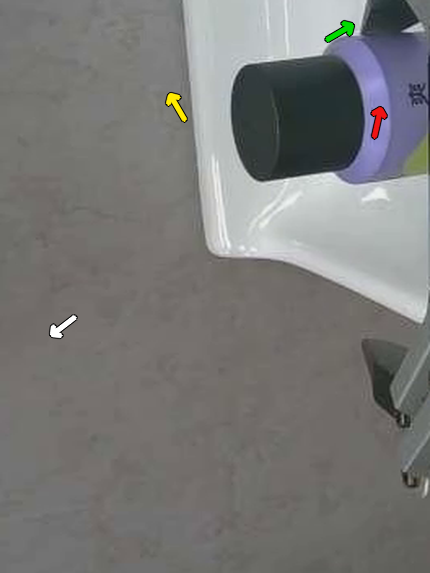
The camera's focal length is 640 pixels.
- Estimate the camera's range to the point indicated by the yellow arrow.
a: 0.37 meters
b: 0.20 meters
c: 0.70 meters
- a
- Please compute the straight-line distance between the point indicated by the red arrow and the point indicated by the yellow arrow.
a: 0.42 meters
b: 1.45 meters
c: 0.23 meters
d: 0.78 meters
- c
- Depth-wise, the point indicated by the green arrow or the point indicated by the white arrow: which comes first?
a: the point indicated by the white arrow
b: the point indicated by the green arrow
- b
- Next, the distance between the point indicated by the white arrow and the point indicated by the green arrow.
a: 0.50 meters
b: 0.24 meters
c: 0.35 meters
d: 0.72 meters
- b
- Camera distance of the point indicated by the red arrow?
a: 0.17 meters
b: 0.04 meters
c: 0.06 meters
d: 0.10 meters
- a
